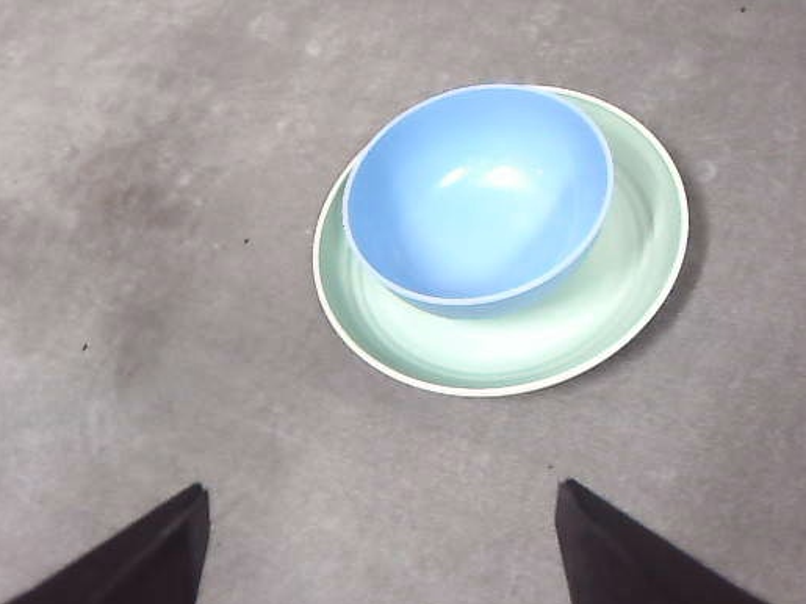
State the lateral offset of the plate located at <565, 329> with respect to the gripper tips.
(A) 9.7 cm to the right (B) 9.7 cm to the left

A

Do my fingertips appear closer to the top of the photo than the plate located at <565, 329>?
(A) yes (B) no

B

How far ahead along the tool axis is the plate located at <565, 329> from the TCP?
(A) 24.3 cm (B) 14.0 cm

A

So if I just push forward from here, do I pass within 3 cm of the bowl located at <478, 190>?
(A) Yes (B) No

B

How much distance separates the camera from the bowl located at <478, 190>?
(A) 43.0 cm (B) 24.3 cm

A

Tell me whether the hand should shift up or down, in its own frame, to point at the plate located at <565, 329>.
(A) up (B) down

B

